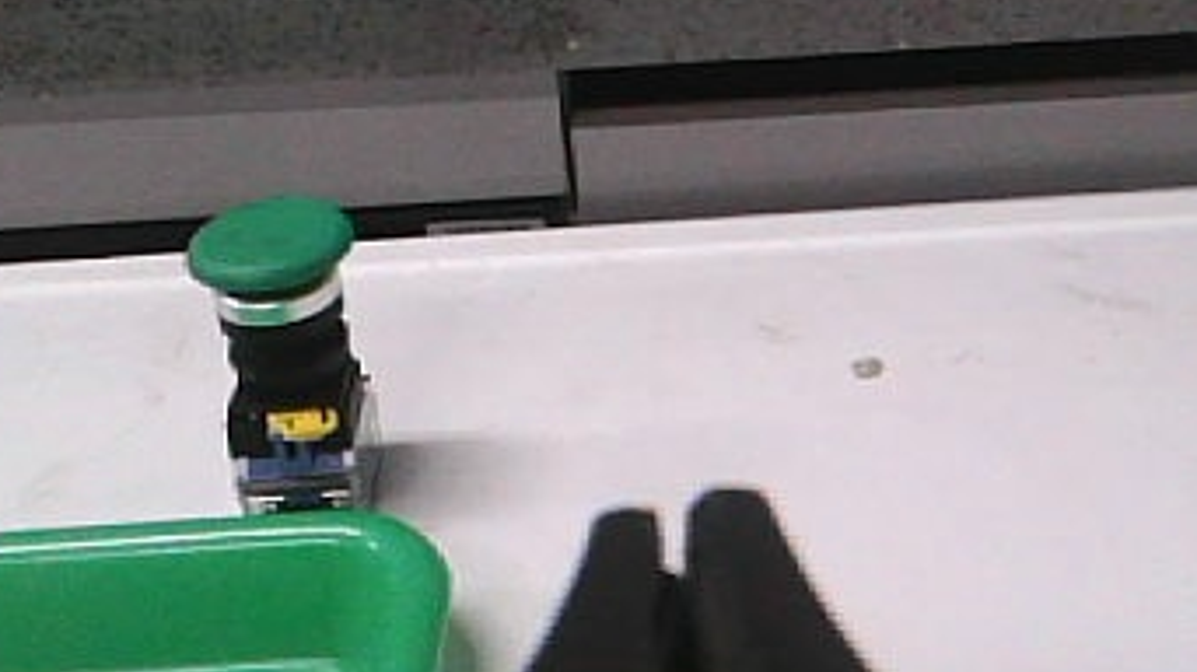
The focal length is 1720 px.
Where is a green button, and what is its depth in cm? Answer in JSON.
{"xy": [281, 243], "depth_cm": 40.0}
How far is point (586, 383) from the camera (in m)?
0.480
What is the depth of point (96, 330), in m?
0.524
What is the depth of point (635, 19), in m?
0.523
